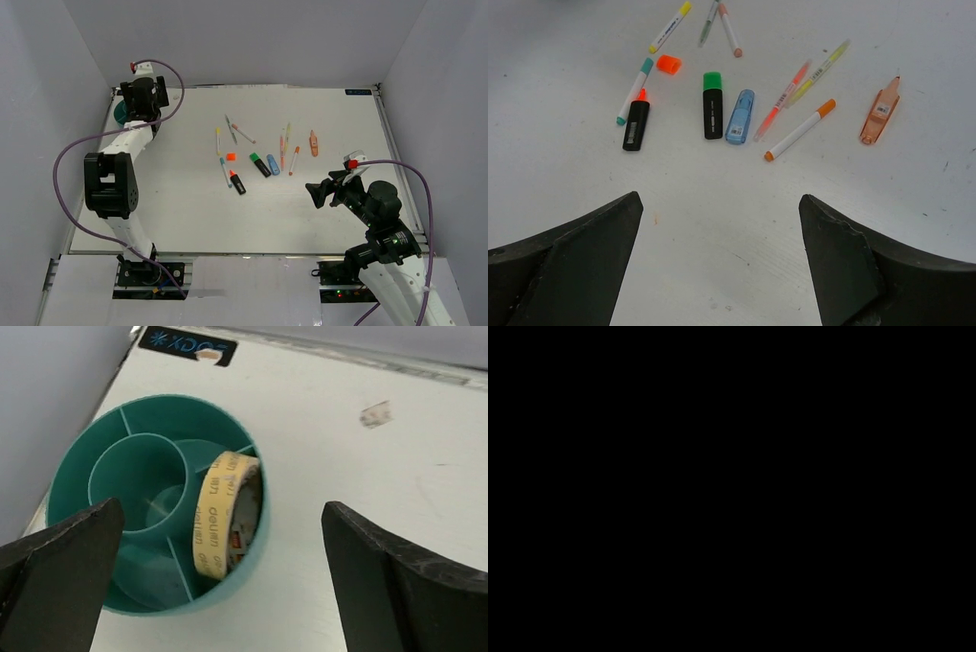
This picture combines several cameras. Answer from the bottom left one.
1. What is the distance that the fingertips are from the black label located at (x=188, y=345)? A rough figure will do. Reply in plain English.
About 299 millimeters from the black label located at (x=188, y=345).
